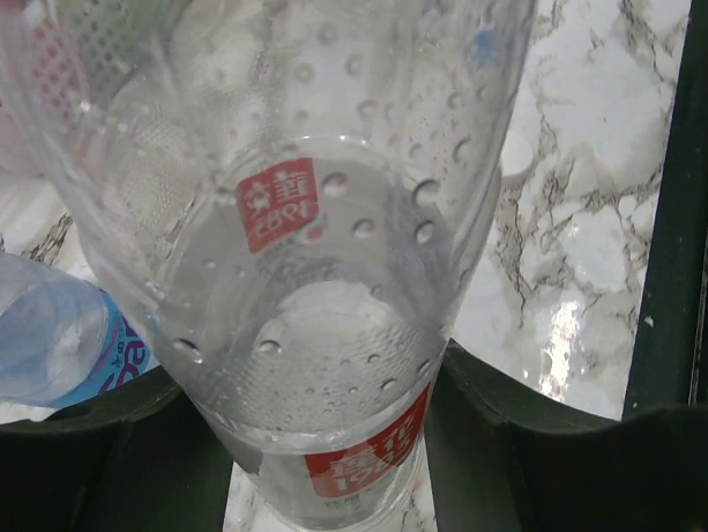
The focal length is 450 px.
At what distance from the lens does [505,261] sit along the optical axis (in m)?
0.279

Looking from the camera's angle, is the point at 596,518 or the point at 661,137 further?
the point at 661,137

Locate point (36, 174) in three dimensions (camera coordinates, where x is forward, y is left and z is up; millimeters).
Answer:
(337, 240, 69)

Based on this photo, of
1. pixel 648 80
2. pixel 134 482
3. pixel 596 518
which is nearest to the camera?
pixel 596 518

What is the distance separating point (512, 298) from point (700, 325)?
106mm

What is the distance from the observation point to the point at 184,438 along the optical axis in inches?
3.47

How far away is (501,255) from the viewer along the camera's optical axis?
28.1 centimetres

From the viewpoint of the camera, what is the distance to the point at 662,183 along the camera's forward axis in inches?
11.58

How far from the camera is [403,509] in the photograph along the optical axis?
22.7 cm

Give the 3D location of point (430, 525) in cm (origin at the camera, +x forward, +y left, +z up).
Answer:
(22.3, -3.8, -13.0)

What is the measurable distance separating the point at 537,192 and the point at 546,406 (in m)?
0.246

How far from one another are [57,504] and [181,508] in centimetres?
3.6

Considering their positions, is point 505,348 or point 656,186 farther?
point 656,186

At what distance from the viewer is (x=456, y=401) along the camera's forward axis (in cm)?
8.9

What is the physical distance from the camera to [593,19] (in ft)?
1.171

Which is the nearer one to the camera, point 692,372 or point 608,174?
point 692,372

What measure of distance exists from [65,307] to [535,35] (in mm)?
372

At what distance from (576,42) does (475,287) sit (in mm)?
223

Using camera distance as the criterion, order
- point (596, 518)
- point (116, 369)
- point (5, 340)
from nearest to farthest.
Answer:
point (596, 518) < point (5, 340) < point (116, 369)

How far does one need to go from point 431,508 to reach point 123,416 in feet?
0.650

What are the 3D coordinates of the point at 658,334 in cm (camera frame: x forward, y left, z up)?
(25.5, -17.4, -3.9)

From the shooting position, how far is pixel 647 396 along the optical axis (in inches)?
9.54

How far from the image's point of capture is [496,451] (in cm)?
6.5
